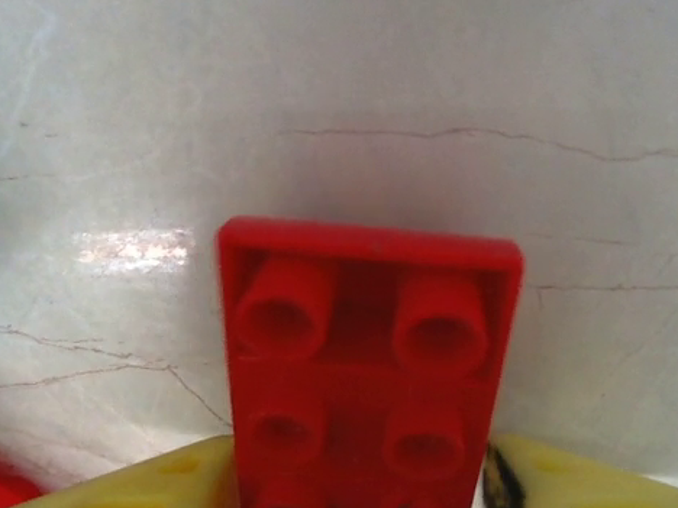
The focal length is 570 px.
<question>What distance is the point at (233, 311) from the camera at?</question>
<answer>About 6.8 cm</answer>
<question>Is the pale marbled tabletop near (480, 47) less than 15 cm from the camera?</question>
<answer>Yes</answer>
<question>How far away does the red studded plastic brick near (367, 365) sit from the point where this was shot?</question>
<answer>About 6.9 cm</answer>
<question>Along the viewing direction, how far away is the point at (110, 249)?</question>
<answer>About 8.6 cm</answer>
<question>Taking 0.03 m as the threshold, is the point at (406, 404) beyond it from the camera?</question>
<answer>Yes</answer>
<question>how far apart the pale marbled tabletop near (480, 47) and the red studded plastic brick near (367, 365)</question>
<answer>About 4.0 cm</answer>
